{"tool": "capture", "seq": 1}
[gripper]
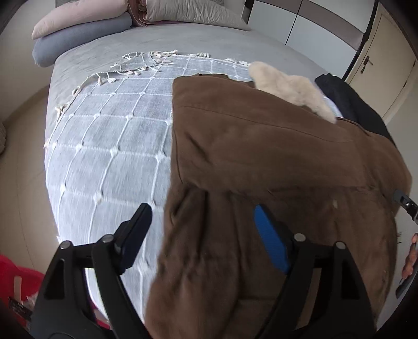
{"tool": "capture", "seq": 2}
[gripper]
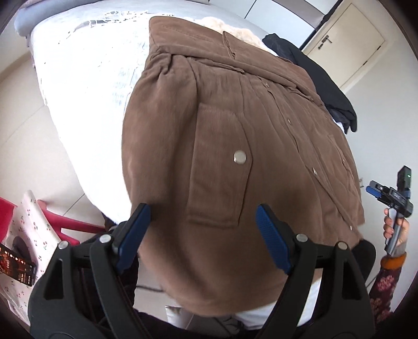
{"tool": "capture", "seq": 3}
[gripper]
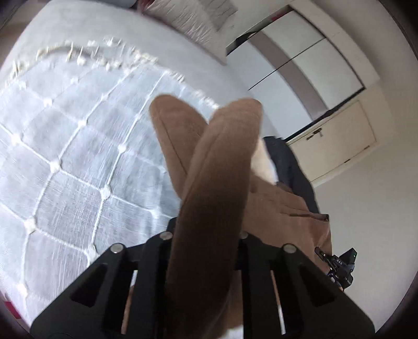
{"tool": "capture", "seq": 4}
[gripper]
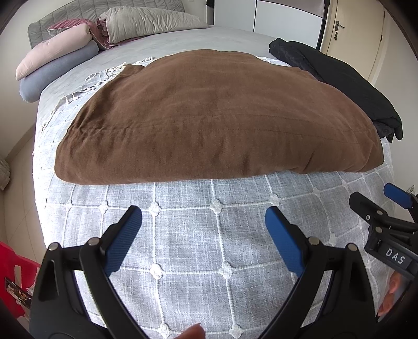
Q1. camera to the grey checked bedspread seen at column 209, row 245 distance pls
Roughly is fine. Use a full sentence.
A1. From where the picture was taken, the grey checked bedspread seen at column 209, row 245 is about 6 inches away.

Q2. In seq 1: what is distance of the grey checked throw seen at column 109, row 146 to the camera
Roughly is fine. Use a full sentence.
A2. The grey checked throw seen at column 109, row 146 lies at roughly 8 inches from the camera.

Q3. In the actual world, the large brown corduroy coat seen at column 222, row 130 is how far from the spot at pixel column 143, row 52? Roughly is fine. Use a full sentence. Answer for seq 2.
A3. The actual distance between the large brown corduroy coat seen at column 222, row 130 and the spot at pixel column 143, row 52 is close to 10 inches.

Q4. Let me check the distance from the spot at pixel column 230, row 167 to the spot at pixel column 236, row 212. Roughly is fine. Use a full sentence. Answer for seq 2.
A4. The 3D distance between the spot at pixel column 230, row 167 and the spot at pixel column 236, row 212 comes to 2 inches.

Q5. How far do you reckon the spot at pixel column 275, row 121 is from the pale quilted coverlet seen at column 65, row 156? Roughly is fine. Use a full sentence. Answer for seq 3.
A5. The 3D distance between the spot at pixel column 275, row 121 and the pale quilted coverlet seen at column 65, row 156 comes to 91 inches.

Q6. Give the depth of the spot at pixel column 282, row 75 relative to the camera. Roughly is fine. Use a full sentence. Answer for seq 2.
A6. The spot at pixel column 282, row 75 appears at a camera distance of 13 inches.

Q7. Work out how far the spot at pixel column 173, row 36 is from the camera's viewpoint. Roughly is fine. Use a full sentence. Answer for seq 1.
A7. Relative to the camera, the spot at pixel column 173, row 36 sits at a depth of 23 inches.

